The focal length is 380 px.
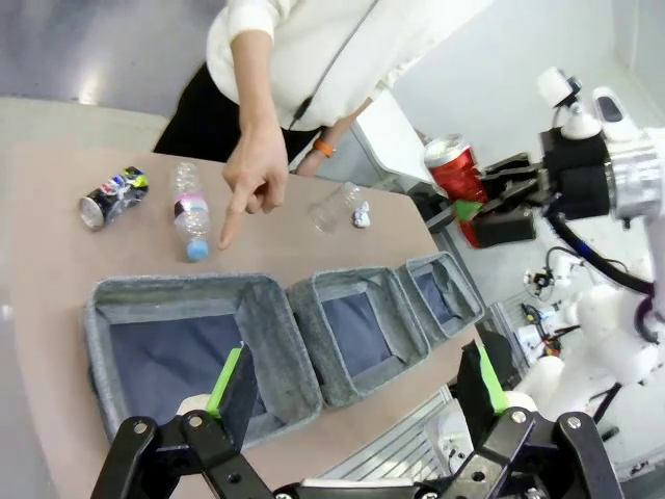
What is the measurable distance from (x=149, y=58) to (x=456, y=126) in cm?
251.7

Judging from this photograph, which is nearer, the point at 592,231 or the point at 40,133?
the point at 40,133

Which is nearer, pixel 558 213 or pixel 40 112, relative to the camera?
pixel 558 213

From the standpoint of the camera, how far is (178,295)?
48.5 cm

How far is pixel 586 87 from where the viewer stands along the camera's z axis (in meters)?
2.821

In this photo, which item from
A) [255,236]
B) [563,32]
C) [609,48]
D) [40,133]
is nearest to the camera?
[255,236]

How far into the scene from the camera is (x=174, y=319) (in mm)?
487

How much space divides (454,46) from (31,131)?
8.315ft

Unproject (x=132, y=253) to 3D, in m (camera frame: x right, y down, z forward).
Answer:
(-0.298, -0.002, 0.495)

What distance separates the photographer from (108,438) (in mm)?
342

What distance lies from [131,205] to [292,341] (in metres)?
0.325

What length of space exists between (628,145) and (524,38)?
2776 mm

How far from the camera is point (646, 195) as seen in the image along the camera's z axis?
254mm

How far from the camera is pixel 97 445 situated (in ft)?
1.095

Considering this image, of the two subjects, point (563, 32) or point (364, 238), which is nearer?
point (364, 238)

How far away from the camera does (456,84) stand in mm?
2593

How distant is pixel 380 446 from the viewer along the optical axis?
2.734ft

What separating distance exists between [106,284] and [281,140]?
286 millimetres

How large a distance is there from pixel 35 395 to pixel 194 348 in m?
0.235

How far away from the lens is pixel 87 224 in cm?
45.4

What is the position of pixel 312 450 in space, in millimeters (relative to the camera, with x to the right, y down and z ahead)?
(-39, 311, 545)

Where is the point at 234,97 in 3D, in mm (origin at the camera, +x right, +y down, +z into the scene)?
(-220, -338, 741)

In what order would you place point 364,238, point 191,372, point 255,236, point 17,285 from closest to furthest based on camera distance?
point 17,285 → point 191,372 → point 255,236 → point 364,238
